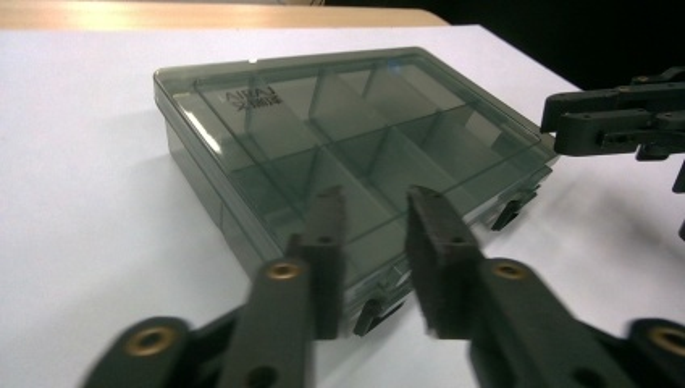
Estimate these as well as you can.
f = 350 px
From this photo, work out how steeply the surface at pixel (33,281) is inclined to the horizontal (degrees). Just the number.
0
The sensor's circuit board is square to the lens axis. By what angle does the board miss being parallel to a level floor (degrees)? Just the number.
46
